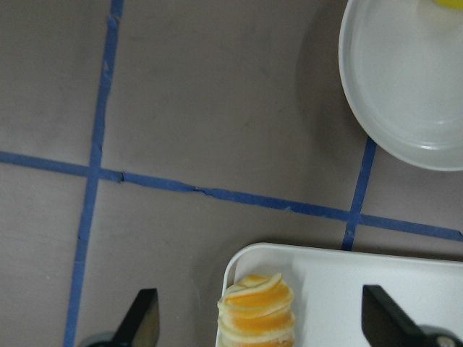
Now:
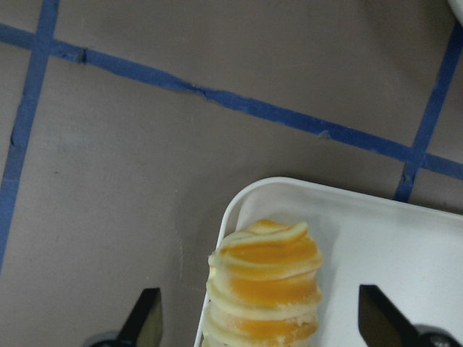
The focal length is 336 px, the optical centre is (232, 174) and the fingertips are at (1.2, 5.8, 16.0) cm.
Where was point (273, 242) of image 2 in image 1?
[257, 292]
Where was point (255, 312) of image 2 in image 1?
[249, 339]
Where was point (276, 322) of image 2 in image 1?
[264, 343]
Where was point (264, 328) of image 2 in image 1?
out of view
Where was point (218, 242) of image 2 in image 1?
[223, 291]
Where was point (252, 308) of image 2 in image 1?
[248, 336]
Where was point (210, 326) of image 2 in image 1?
out of view
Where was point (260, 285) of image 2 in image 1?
[251, 321]
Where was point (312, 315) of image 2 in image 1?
[289, 335]
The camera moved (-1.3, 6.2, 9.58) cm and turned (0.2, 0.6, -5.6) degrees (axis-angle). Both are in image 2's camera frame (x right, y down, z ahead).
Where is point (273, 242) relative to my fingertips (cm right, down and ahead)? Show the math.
In image 1: (257, 292)
Lens distortion: small
Without the rotation = (257, 292) rotated by (-0.2, -0.6, 5.6) degrees = (242, 295)
Shift in y = 295 - 242 = 53 px
Pixels from centre = 295 - 174 = 121 px
Depth = (focal length · move down - pixels from centre · move ahead) / shift = (336 · 6.2 - 121 · 9.58) / 53 = (2083.2 - 1159.18) / 53 = 924.02 / 53 = 17.4 cm
Right of the camera = (x - centre x) · depth / focal length = (273 - 232) · 17.4 / 336 = 2.1 cm
Down from the camera = (y - centre y) · depth / focal length = (242 - 174) · 17.4 / 336 = 3.5 cm
From the fingertips = (right, down, depth) - fingertips = (2.1, 3.5, 17.4) - (1.2, 5.8, 16.0) = (0.9, -2.3, 1.4) cm
Would closing now pinch that exact spot? no
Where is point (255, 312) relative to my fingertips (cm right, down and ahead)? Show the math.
In image 1: (249, 339)
Lens distortion: small
Without the rotation = (249, 339) rotated by (-0.2, -0.6, 5.6) degrees = (229, 341)
Shift in y = 341 - 312 = 29 px
Pixels from centre = 341 - 174 = 167 px
Depth = (focal length · move down - pixels from centre · move ahead) / shift = (336 · 6.2 - 167 · 9.58) / 29 = (2083.2 - 1599.86) / 29 = 483.34 / 29 = 16.7 cm
Right of the camera = (x - centre x) · depth / focal length = (255 - 232) · 16.7 / 336 = 1.1 cm
Down from the camera = (y - centre y) · depth / focal length = (312 - 174) · 16.7 / 336 = 6.9 cm
From the fingertips = (right, down, depth) - fingertips = (1.1, 6.9, 16.7) - (1.2, 5.8, 16.0) = (-0.1, 1.1, 0.7) cm
Would closing now pinch that exact spot? maybe
